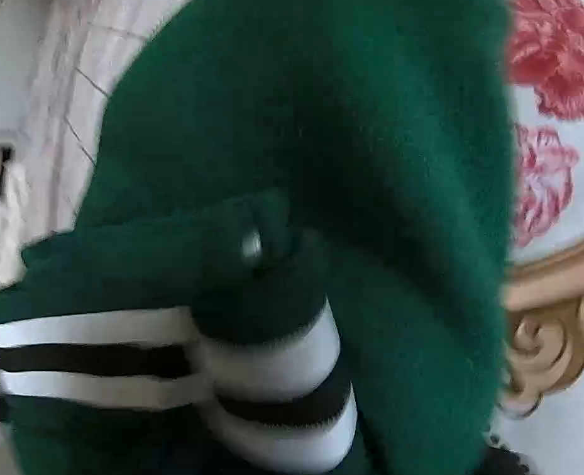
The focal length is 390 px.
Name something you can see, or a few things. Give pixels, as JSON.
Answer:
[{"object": "striped cuff", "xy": [283, 401]}, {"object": "green garment", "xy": [321, 136]}]

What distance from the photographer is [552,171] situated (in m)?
0.124

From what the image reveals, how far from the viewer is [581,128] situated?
4.54 inches

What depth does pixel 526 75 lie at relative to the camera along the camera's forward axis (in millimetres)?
130

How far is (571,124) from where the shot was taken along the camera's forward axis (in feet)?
0.389

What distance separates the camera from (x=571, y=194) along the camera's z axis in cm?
11.9

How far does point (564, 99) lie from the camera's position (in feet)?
0.395
